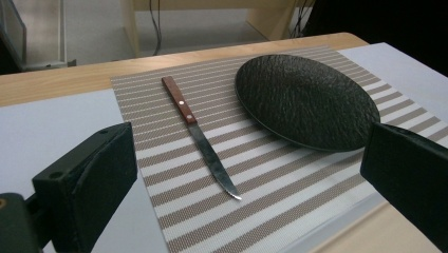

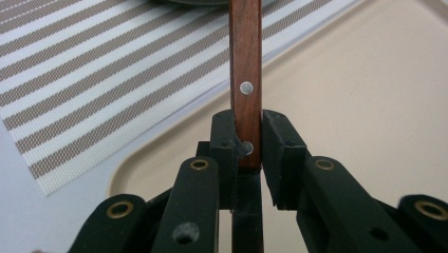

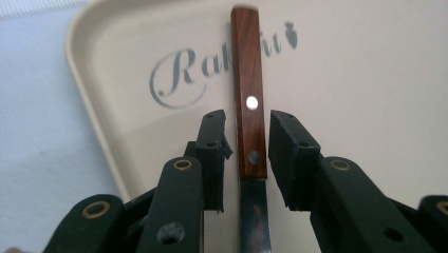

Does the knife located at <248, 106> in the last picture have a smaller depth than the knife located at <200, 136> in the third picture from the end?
Yes
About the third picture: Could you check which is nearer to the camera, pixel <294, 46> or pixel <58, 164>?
Pixel <58, 164>
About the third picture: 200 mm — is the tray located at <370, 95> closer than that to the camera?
Yes
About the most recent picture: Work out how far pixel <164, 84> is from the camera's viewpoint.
Approx. 120 mm
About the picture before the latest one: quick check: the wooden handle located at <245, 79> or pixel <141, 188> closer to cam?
The wooden handle located at <245, 79>
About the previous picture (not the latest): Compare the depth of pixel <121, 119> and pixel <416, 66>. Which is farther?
Pixel <416, 66>
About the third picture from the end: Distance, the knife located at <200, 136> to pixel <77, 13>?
Approx. 2282 mm
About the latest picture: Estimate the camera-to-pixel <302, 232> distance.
Approx. 117 mm
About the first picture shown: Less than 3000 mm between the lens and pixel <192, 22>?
Yes
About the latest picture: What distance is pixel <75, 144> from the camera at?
Approx. 105 mm
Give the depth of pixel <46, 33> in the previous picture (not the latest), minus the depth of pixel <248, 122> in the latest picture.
99 mm
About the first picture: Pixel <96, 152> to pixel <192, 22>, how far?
Approx. 2321 mm
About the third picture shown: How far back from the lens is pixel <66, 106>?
Approx. 109 mm
